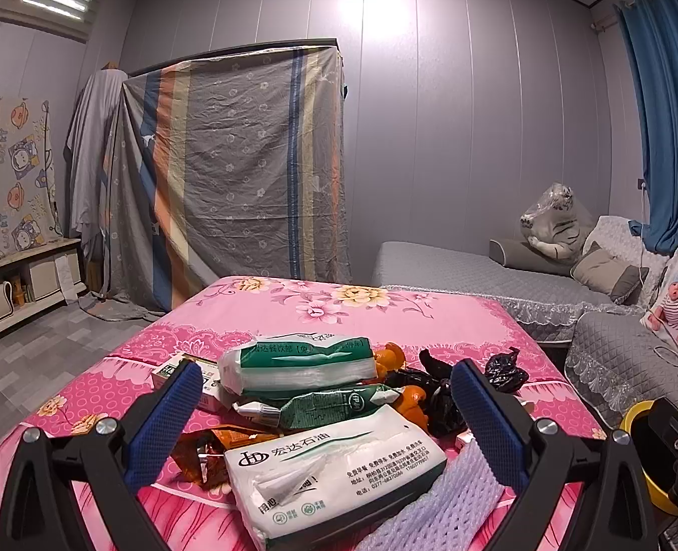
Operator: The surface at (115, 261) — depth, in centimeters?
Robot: Somewhere near 174.3 cm.
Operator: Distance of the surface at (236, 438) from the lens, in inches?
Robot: 9.0 in or so.
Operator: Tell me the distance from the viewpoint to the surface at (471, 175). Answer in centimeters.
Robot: Depth: 192.0 cm.
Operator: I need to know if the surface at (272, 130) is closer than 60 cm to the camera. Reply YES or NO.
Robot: NO
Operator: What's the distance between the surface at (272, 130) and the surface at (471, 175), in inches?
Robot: The distance is about 53.1 in.
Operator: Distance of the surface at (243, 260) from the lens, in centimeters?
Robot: Looks like 165.0 cm.
